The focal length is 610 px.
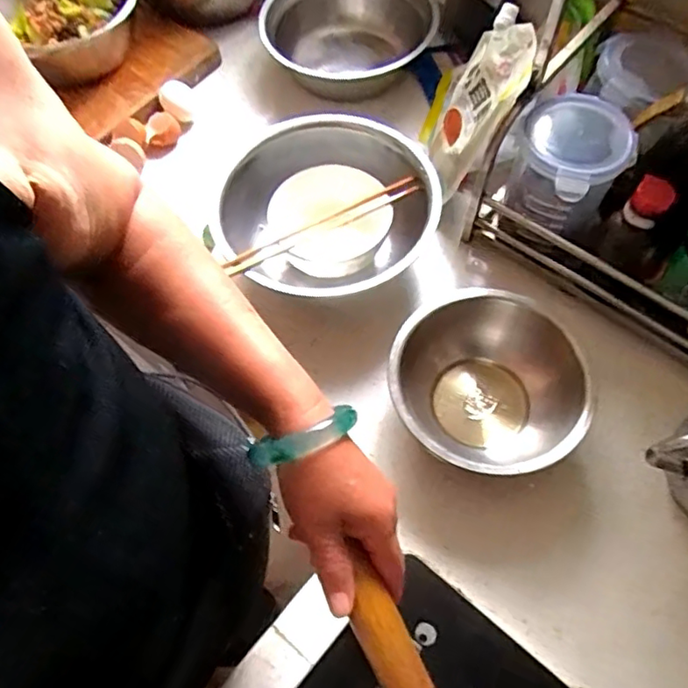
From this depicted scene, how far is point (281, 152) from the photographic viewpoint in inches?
27.04

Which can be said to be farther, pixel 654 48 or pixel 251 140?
pixel 251 140

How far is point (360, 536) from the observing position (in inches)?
14.43

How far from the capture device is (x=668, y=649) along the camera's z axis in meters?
0.487

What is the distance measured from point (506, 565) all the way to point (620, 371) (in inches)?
8.90

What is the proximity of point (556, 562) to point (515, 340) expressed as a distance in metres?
0.201

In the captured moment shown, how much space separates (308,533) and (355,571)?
0.129 ft

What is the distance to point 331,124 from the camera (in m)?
0.685

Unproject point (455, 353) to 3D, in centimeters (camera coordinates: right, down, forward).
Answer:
(10.2, 0.9, 56.2)

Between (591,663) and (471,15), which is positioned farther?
(471,15)

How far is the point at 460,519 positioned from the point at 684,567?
0.613 ft

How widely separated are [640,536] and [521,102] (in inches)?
15.80

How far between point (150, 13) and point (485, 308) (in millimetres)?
629

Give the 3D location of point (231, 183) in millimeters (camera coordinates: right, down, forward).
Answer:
(-128, -183, 690)

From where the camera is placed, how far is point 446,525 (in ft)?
1.808

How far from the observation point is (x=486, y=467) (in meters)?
0.501

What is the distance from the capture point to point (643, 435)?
22.58 inches

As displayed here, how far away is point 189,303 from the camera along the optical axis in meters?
0.375

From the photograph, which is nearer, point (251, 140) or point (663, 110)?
point (663, 110)

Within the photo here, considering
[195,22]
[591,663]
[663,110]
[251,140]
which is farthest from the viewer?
[195,22]

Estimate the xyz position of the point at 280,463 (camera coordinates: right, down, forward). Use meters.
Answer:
(-0.038, 0.071, 0.362)

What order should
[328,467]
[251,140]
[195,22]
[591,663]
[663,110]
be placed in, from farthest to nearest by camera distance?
[195,22] > [251,140] > [663,110] > [591,663] > [328,467]

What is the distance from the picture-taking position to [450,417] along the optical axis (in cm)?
59.7
